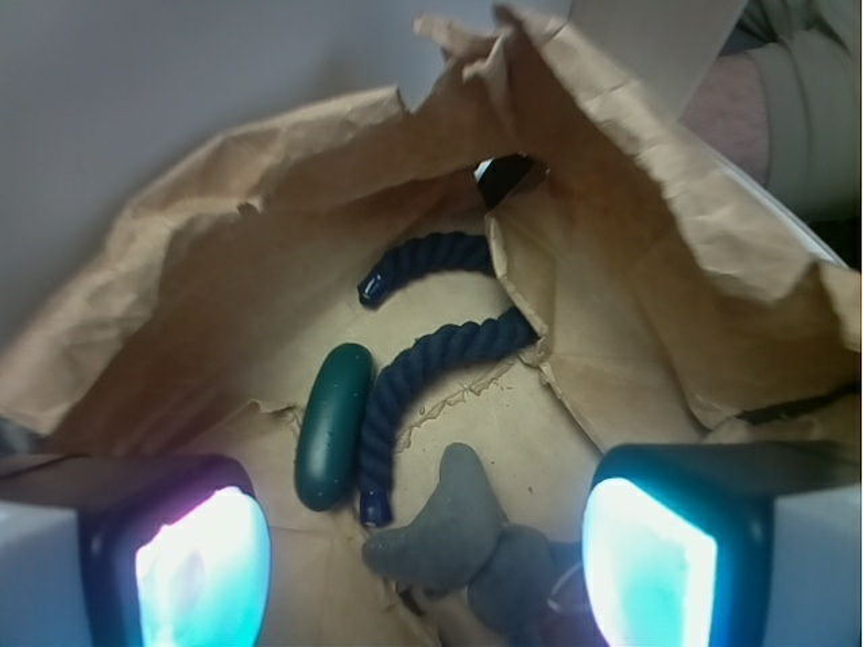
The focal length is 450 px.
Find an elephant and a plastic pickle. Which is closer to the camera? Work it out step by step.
Elephant: at (465, 538), depth ≈ 15.6 cm
Plastic pickle: at (333, 426), depth ≈ 18.1 cm
Compare the depths: 15.6 < 18.1
Closer: elephant
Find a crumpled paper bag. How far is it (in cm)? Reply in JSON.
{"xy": [634, 282], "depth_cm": 18.8}
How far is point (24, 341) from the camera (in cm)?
10.9
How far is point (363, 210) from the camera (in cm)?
20.9
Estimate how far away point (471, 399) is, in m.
0.207
